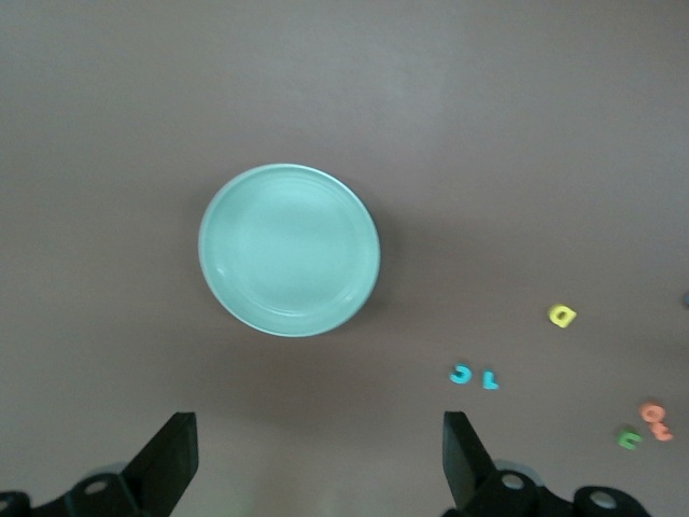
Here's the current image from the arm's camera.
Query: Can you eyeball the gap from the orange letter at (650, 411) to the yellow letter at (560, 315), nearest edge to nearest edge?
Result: Approx. 16.5 centimetres
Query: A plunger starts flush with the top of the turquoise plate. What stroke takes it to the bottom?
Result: Approx. 2.3 centimetres
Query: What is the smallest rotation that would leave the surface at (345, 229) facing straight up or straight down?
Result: Approx. 6°
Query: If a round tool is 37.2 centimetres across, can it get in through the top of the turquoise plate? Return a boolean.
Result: False
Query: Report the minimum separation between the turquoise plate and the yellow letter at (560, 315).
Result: Approx. 21.4 centimetres
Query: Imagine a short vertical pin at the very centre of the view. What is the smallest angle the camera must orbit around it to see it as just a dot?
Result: Approx. 16°
